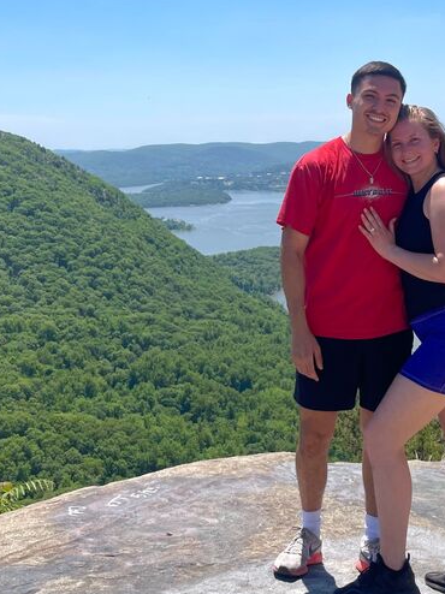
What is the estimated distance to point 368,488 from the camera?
3.23 m

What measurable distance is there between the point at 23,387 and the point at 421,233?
44585 mm

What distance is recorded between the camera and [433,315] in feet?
9.15

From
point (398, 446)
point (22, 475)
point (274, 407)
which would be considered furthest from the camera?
point (274, 407)

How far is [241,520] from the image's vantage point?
3.83 metres

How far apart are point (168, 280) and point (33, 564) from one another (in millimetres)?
61860

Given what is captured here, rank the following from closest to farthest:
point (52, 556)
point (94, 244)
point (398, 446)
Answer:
point (398, 446)
point (52, 556)
point (94, 244)

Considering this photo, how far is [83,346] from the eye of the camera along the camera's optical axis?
51505mm

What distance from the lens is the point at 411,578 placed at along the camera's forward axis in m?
2.93

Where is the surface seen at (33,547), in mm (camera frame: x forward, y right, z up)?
(3685, -807, -1065)

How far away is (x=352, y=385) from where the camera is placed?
3.06 meters

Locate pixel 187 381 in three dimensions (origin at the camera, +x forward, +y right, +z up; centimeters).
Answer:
(4871, -203, -490)

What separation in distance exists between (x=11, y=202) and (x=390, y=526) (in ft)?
222

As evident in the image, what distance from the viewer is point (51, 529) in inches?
153

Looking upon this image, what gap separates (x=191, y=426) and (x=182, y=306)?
1877 cm

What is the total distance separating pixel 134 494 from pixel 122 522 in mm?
389

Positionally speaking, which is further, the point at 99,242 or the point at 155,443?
the point at 99,242

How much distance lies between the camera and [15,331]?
52.1 metres

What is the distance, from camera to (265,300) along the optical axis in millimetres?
71017

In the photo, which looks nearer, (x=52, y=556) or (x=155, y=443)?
(x=52, y=556)

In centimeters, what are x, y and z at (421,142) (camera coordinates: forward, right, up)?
(276, 70, 54)

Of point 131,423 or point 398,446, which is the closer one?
point 398,446

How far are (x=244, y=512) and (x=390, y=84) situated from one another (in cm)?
214
